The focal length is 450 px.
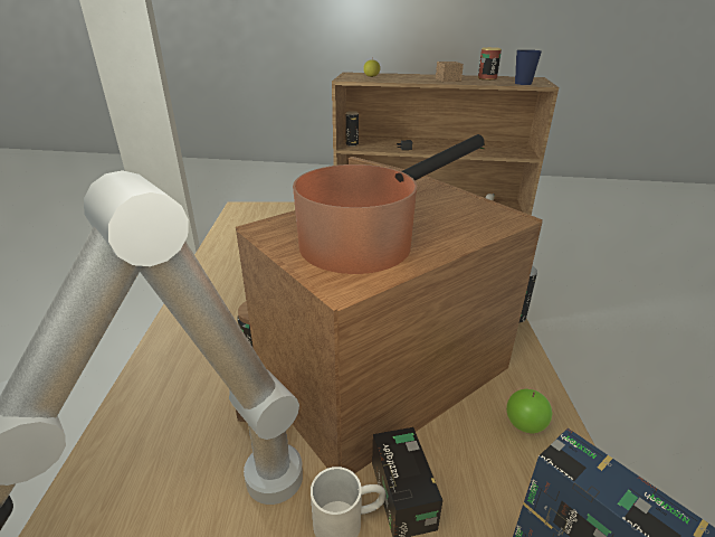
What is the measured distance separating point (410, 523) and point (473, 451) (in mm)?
186

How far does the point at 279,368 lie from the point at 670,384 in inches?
70.57

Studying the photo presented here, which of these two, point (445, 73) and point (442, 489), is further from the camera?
point (445, 73)

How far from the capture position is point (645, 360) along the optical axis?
1951mm

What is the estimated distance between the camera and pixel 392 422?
71.4 centimetres

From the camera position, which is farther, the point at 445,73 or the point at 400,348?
the point at 445,73

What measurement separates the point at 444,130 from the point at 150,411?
5.391 ft

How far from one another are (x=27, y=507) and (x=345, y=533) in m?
1.317

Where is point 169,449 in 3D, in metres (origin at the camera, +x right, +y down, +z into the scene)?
(-0.309, 0.296, 0.744)

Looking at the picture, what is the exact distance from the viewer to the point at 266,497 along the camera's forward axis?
65.1 centimetres

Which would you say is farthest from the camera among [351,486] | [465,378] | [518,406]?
[465,378]

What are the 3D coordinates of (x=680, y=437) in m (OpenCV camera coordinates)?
(1.148, 0.601, 1.608)

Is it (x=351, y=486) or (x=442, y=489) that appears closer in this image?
(x=351, y=486)

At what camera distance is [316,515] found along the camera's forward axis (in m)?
0.589

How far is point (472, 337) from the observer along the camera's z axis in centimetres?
76.1

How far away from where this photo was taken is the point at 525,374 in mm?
897

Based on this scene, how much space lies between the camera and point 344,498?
0.658 meters

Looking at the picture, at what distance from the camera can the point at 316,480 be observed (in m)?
0.614

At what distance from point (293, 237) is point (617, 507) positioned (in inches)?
20.23

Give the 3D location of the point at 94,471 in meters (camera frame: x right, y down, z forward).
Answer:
(-0.412, 0.317, 0.709)

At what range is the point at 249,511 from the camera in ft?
2.147

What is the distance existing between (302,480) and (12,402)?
1.373ft

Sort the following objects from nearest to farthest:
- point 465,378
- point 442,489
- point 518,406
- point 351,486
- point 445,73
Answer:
point 351,486, point 442,489, point 518,406, point 465,378, point 445,73
